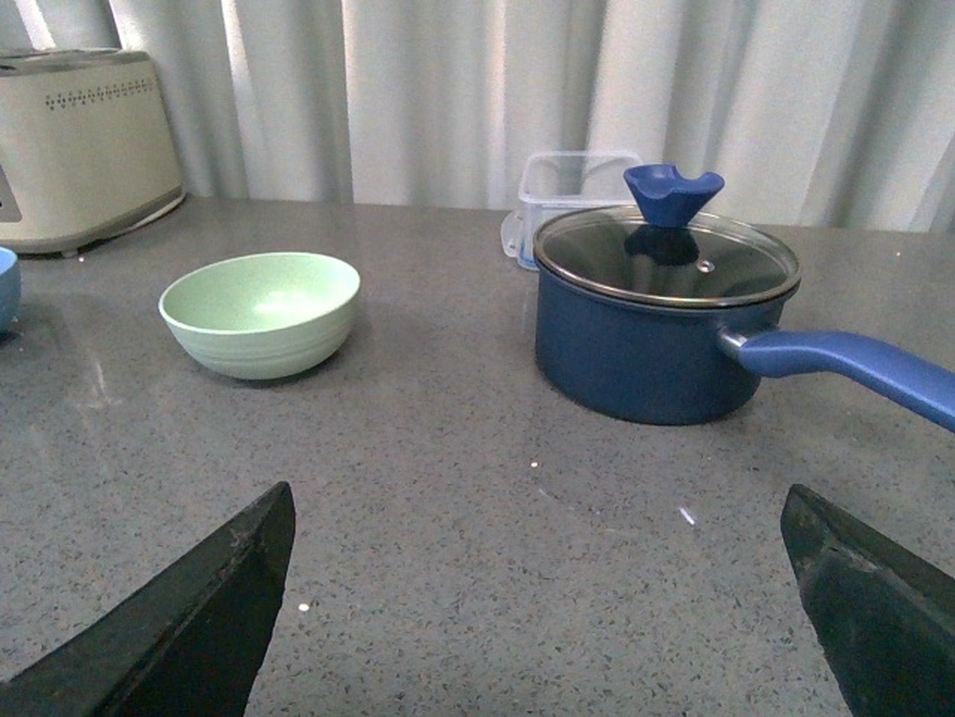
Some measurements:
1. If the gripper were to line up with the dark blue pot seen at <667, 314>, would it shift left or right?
Right.
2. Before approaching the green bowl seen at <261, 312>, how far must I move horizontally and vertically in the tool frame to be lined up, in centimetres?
18.3 cm left, 13.2 cm down.
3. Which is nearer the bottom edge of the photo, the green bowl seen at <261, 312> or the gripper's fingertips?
The gripper's fingertips.
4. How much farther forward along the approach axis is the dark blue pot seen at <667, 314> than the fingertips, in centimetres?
About 22.7 cm.
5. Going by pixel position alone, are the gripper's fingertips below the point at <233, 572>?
No.
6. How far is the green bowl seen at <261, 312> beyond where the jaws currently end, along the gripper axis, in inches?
About 14.1 in.
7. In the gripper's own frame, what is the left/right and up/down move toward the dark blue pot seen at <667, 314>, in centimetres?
9.7 cm right, 7.2 cm down.
